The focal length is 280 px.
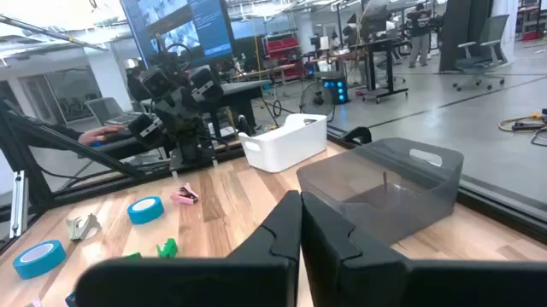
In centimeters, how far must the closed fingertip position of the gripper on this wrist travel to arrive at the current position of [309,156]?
56.0

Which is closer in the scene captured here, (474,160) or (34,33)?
(474,160)

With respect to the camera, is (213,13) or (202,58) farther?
(202,58)

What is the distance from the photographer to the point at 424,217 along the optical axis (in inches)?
13.92

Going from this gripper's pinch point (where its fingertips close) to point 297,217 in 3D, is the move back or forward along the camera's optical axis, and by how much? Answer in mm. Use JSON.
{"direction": "back", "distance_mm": 28}

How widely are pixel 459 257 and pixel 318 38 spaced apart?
184.61 inches

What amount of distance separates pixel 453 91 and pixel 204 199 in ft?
15.644

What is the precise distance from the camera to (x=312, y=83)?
4506mm

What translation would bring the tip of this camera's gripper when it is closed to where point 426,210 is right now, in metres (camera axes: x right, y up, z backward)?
(0.181, -0.051, -0.240)

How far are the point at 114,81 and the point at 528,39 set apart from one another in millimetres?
6902

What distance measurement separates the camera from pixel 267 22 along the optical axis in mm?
4292

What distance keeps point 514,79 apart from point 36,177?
227.54 inches

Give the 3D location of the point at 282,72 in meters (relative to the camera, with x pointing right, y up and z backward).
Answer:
(0.128, 1.340, -4.473)

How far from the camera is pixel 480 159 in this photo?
226.9 cm

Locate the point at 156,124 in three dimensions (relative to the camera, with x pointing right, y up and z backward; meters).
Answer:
(-0.230, 0.059, -0.543)

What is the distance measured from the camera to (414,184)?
1.499 ft

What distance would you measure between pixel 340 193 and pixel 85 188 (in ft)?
2.150

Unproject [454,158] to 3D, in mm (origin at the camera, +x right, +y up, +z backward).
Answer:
(243, -4, -374)

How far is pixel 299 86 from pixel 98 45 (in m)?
2.974

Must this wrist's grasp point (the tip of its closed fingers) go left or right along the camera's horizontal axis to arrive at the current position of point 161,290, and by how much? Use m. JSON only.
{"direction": "left", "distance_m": 0.025}

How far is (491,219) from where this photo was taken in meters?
0.355

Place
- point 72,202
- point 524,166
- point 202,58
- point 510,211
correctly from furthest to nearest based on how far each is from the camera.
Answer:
point 524,166
point 202,58
point 72,202
point 510,211

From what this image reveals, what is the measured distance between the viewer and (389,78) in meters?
4.523

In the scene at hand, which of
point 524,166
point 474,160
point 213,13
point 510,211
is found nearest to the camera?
point 510,211

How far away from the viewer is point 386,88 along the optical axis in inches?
188.97

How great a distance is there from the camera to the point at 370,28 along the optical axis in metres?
4.246

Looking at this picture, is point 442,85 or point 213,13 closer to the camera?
point 213,13
